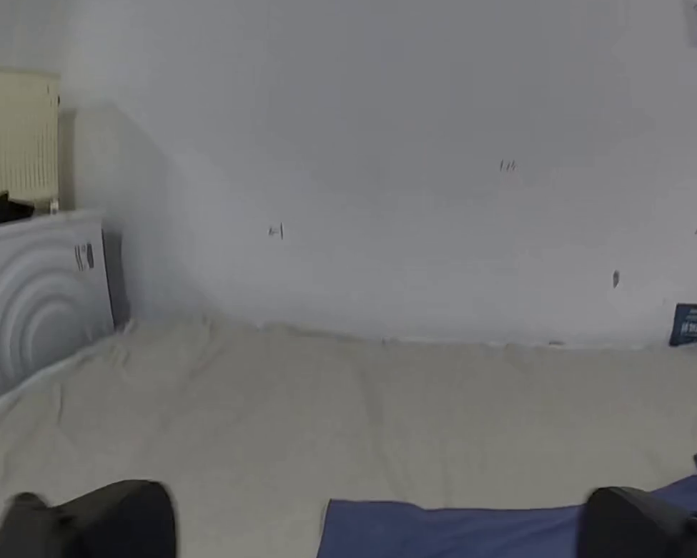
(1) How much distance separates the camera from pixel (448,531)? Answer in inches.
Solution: Estimated at 15.7 in.
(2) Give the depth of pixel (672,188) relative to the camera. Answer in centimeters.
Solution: 88.0 cm.
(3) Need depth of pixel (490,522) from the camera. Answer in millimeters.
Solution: 405 mm.
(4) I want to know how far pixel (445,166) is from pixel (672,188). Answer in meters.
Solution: Best guess: 0.661 m.
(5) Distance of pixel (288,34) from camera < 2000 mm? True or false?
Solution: true
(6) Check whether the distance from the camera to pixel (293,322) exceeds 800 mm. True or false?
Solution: true
